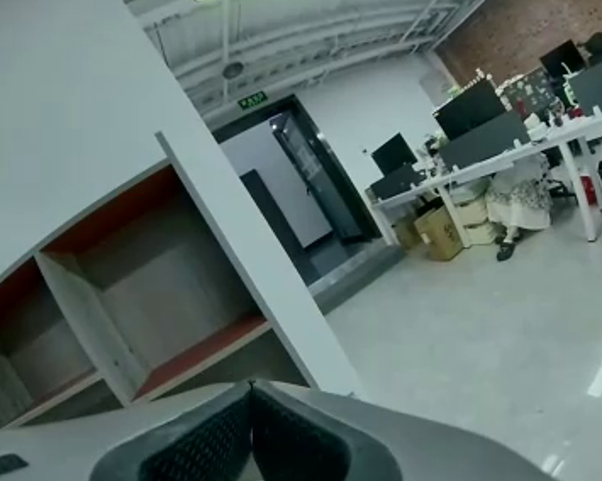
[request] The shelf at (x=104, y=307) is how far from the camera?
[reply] Maybe 370 millimeters.
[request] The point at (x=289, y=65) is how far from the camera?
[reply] Maybe 3163 millimeters.
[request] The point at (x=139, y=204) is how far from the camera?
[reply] Maybe 378 millimeters.
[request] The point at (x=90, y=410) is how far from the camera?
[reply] Maybe 335 millimeters.
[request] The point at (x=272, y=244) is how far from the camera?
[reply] Maybe 490 millimeters.
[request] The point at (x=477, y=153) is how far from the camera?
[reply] Maybe 1923 millimeters.
